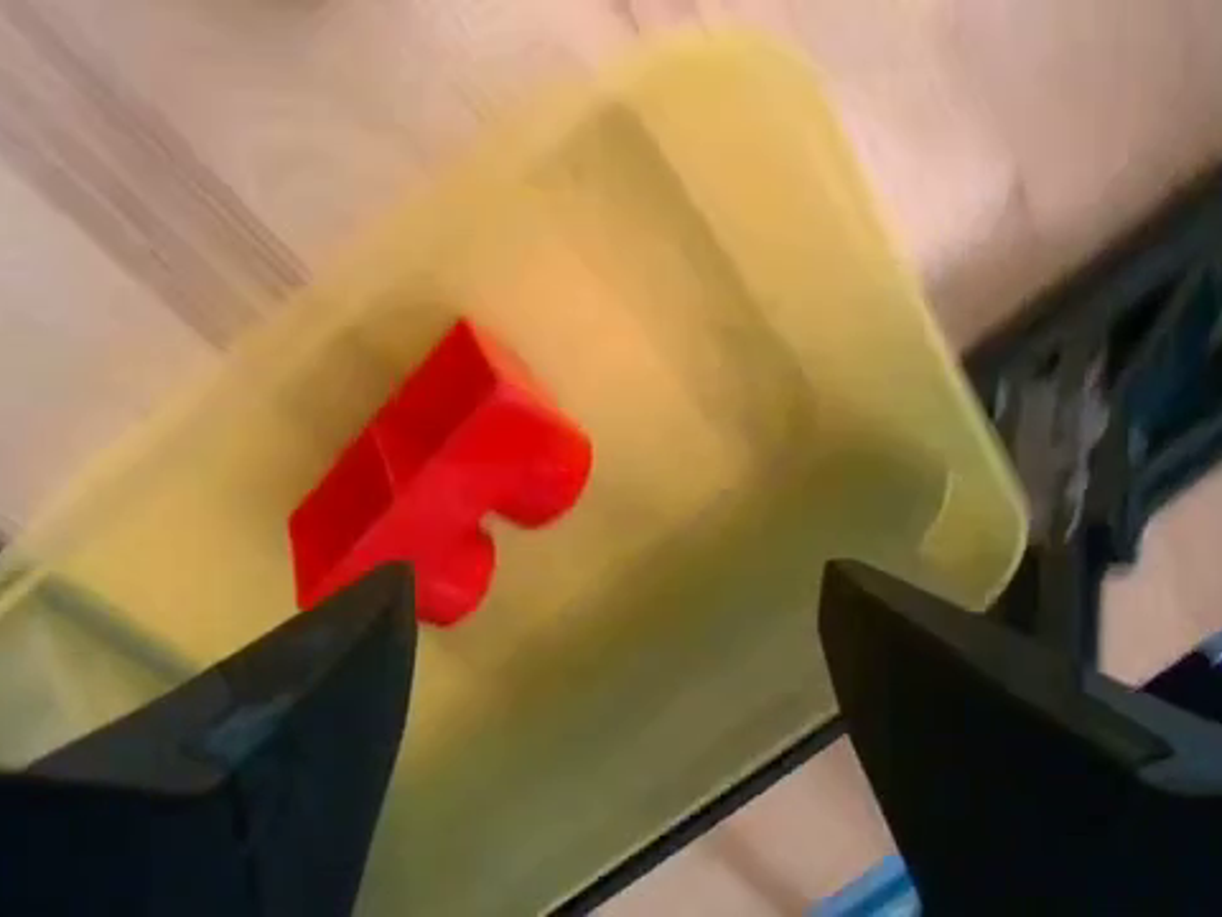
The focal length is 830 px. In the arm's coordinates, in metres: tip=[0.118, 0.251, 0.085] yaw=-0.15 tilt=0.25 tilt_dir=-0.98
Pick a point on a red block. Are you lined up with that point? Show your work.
Red block: at (444, 472)
Going straight down, the gripper lands at: (549, 374)
Gap right in the image ~ -0.023 m
Gap up in the image ~ -0.010 m
Image right, in the arm's axes = (cos(yaw), sin(yaw)) = (cos(-0.15), sin(-0.15)) = (0.989, -0.149)
Image up, in the arm's axes = (-sin(yaw), cos(yaw)) = (0.149, 0.989)
Move = gap right * image right + gap up * image up = -0.023 * (0.989, -0.149) + (-0.010) * (0.149, 0.989) = (-0.024, -0.006) m
Target = tip + move = (0.118, 0.251) + (-0.024, -0.006) = (0.094, 0.245) m
Length of the move = sqrt((-0.024)**2 + (-0.006)**2) = 0.025 m
Lined up (within 0.02 m)? 0.025 >= 0.02, so no
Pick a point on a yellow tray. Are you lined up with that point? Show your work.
Yellow tray: at (813, 332)
Going straight down, the gripper lands at: (549, 374)
Gap right in the image ~ 0.062 m
Gap up in the image ~ 0.001 m
Image right, in the arm's axes = (cos(yaw), sin(yaw)) = (cos(-0.15), sin(-0.15)) = (0.989, -0.149)
Image up, in the arm's axes = (-sin(yaw), cos(yaw)) = (0.149, 0.989)
Move = gap right * image right + gap up * image up = 0.062 * (0.989, -0.149) + 0.001 * (0.149, 0.989) = (0.061, -0.008) m
Target = tip + move = (0.118, 0.251) + (0.061, -0.008) = (0.179, 0.243) m
Length of the move = sqrt(0.061**2 + (-0.008)**2) = 0.062 m
Lined up (within 0.02 m)? 0.062 >= 0.02, so no
